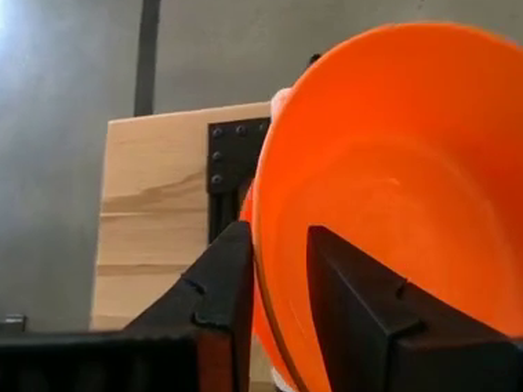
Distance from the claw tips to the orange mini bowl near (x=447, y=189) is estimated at 7.6 centimeters.
